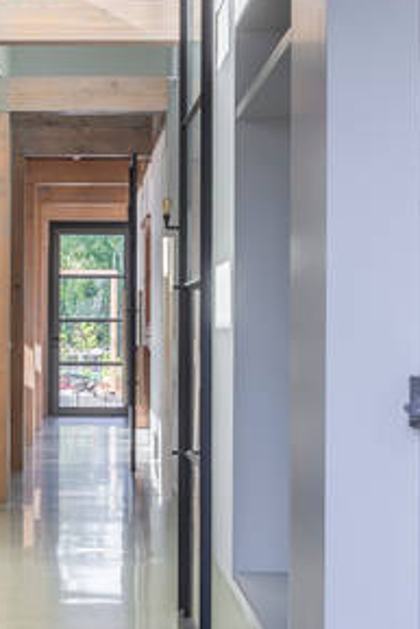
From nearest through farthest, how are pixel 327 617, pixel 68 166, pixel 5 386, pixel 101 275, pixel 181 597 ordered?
pixel 327 617 < pixel 181 597 < pixel 5 386 < pixel 68 166 < pixel 101 275

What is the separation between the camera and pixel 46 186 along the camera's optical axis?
15.0 m

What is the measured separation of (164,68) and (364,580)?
7853mm

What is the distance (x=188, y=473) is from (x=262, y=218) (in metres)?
1.06

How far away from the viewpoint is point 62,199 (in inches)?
643

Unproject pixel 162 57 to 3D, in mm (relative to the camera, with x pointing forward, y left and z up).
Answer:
(9876, 379, 2004)

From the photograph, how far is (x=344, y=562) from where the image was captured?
96.9 inches

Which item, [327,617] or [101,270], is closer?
[327,617]

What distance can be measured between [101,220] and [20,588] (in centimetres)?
1194

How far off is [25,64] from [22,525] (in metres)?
4.04

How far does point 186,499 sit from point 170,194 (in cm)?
449

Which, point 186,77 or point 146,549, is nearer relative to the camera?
point 186,77

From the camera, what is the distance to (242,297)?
4100 millimetres

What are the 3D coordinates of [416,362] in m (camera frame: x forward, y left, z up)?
(2.48, -0.40, -0.09)

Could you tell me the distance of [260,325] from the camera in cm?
407

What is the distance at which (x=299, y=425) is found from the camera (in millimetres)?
2745

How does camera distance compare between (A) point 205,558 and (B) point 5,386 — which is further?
(B) point 5,386

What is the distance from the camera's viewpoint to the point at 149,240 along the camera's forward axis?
11.8 m

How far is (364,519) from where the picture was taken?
2473 mm

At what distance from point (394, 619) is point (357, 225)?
77 cm

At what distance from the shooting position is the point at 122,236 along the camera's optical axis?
17.5 metres

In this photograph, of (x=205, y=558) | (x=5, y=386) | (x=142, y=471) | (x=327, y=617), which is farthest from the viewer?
(x=142, y=471)

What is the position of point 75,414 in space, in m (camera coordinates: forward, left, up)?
(16.65, 1.80, -1.34)
